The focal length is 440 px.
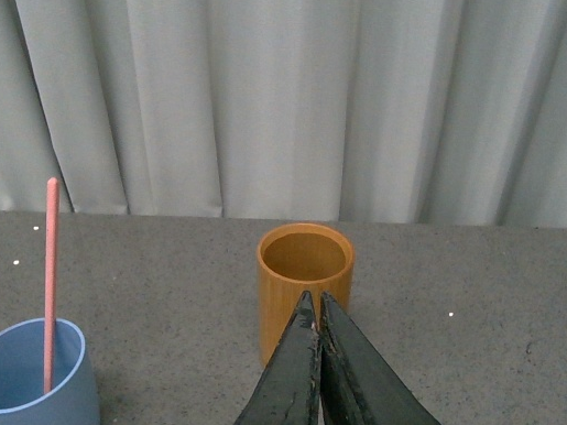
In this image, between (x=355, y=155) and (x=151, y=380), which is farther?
(x=355, y=155)

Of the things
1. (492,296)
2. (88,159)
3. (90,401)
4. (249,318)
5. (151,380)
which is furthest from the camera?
(88,159)

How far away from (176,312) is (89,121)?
274 millimetres

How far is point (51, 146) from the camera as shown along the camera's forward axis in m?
0.583

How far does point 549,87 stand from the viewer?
0.578 m

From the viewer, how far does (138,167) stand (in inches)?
24.07

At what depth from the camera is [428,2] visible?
490mm

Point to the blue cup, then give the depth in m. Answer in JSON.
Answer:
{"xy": [29, 391], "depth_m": 0.330}

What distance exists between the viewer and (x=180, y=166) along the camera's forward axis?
589 mm

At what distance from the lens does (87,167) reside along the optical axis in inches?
23.22

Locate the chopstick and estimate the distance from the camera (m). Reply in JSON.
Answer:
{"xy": [50, 276], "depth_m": 0.275}

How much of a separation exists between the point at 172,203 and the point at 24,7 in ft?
0.967

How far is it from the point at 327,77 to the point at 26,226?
1.515ft

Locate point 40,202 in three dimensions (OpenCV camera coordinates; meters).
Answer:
(-0.360, -0.015, 0.633)

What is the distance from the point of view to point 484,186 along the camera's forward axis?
2.013 feet

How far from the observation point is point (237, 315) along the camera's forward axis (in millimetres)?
474

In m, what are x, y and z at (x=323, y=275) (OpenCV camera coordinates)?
(0.036, 0.058, 0.406)

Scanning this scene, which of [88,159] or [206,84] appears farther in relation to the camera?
[88,159]

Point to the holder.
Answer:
(302,285)

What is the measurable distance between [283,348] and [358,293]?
44.3 centimetres
